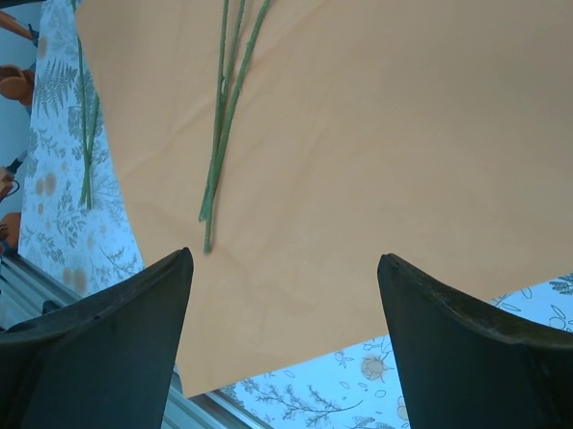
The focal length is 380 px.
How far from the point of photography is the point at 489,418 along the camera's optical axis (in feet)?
0.23

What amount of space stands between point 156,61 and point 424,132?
0.34 meters

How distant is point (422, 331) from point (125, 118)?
1.622 feet

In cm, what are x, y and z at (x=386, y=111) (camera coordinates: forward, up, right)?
(29.6, 8.1, 7.8)

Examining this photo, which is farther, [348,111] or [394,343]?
[348,111]

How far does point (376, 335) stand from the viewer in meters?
0.30

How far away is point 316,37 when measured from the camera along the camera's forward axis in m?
0.33

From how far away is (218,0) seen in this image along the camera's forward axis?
1.317ft

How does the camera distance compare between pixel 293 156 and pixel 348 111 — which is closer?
pixel 348 111

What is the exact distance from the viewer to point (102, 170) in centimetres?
53.2

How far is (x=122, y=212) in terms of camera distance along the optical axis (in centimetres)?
50.3

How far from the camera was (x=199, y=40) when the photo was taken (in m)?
0.42

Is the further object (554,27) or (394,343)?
(554,27)

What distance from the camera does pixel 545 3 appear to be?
0.24 m

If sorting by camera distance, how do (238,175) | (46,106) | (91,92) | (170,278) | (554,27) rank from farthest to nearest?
(46,106), (91,92), (238,175), (554,27), (170,278)

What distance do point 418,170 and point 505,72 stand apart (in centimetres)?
8.4

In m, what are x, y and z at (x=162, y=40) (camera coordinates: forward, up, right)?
(0.456, 0.211, -0.150)

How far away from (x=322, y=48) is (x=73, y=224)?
46.6cm

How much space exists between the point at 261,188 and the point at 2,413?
31.5 cm

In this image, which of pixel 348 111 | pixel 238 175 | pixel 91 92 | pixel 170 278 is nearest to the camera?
pixel 170 278

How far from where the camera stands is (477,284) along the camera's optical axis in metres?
0.26

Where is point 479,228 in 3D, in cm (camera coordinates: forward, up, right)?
(25.8, -1.0, 13.3)

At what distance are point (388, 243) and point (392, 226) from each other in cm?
1.4
